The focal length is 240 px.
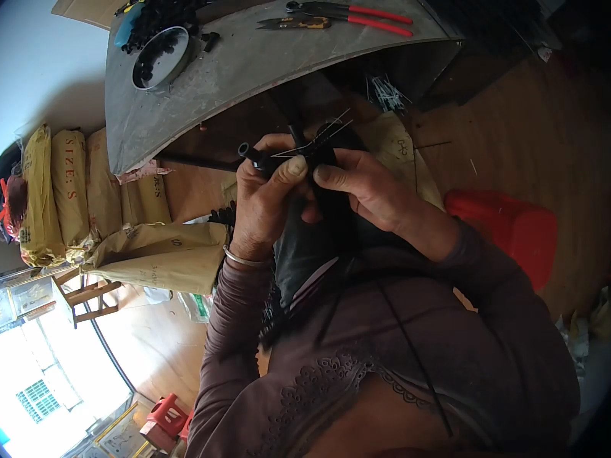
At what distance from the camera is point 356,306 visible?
0.854 ft

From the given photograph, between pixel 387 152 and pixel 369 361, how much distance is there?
102.3cm

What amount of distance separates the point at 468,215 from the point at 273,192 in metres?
0.866

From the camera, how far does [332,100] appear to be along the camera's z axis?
3.276 ft

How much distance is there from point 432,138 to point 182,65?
110.1 centimetres

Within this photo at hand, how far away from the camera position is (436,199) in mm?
994

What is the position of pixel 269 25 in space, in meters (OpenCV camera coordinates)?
(-0.051, -0.329, 0.269)

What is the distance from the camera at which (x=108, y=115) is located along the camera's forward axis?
1.124ft

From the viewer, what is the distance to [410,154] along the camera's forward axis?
39.29 inches

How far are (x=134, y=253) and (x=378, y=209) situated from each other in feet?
3.695

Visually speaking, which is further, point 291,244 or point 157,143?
point 291,244

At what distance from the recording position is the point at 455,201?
0.904 metres

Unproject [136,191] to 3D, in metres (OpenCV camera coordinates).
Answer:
(-0.902, -0.205, 1.014)

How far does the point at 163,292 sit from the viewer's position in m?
1.382

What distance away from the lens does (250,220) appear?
230 mm

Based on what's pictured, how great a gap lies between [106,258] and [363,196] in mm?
1165

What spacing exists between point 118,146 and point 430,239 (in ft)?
1.839

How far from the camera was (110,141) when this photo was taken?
349 mm

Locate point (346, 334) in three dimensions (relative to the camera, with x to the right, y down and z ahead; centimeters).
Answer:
(4.3, 10.6, 21.9)
